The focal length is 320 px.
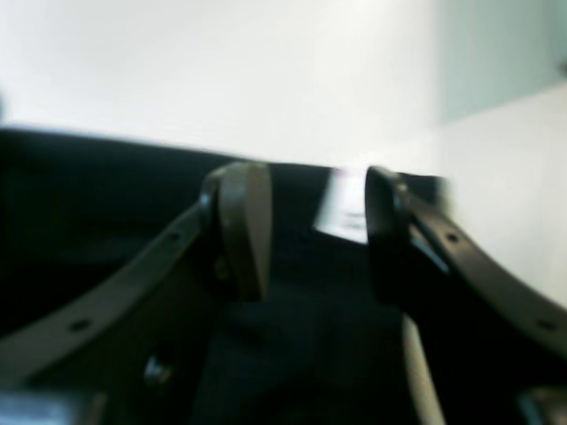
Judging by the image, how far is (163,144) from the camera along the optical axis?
0.199m

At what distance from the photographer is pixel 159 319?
69mm

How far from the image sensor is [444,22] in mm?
271

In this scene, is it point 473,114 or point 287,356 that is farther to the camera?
point 473,114

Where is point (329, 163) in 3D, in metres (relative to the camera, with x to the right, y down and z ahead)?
(0.031, -0.032, 0.213)

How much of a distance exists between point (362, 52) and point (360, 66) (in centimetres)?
1.4

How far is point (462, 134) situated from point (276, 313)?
0.190 m

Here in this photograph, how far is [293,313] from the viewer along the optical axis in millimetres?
184

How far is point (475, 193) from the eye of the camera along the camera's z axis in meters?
0.220

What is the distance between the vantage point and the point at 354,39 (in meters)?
0.249

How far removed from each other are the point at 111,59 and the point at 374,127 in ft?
0.585

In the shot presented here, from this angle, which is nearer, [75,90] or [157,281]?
[157,281]

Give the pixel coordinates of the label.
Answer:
[345,206]

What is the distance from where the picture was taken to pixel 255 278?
9.2 centimetres

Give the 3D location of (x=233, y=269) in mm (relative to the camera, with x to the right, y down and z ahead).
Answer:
(-13, 15, 89)

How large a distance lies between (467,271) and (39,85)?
247 millimetres

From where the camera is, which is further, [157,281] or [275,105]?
[275,105]

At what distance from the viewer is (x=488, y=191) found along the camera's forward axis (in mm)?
222
